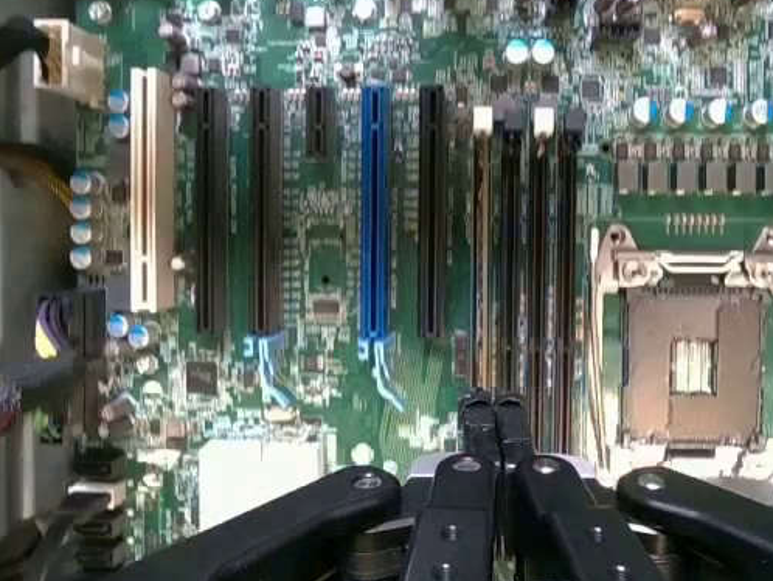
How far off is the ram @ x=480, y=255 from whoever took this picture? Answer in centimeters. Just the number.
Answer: 22.3
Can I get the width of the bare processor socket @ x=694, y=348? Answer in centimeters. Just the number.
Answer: 4.8
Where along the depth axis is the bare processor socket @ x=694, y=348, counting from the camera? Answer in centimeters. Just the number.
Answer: 22.1
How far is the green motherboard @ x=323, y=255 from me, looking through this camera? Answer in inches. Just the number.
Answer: 9.0
